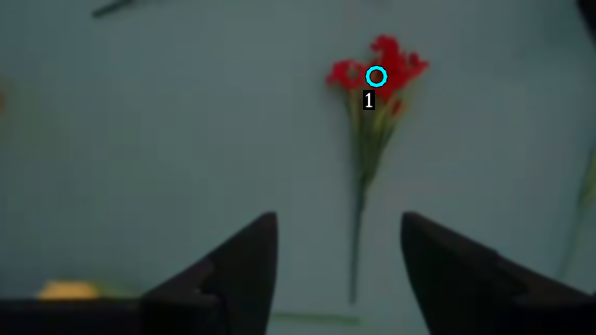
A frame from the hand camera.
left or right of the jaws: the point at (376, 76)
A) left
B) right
B
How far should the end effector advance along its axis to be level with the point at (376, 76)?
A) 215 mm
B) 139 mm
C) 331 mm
C
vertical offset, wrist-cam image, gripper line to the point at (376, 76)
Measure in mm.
Up by 19 mm.
